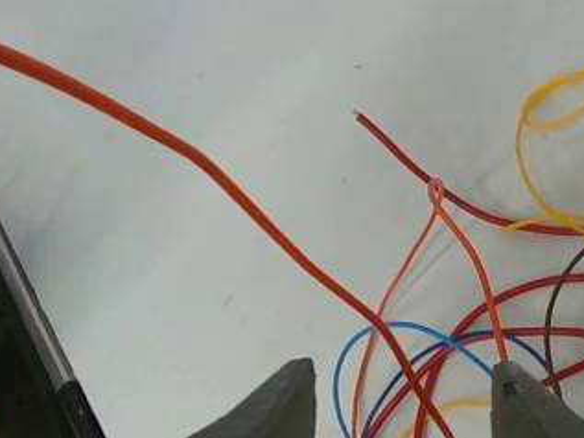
distance between the surface at (x=67, y=214) and the surface at (x=175, y=157):
0.08 m
the surface at (x=67, y=214) camera depth:
0.43 m
the surface at (x=262, y=41) or the surface at (x=347, y=159) farther away:
the surface at (x=262, y=41)
nearest pick (the surface at (x=461, y=370), the surface at (x=290, y=352)):
the surface at (x=461, y=370)
viewer distance to the surface at (x=175, y=157):
0.39 m
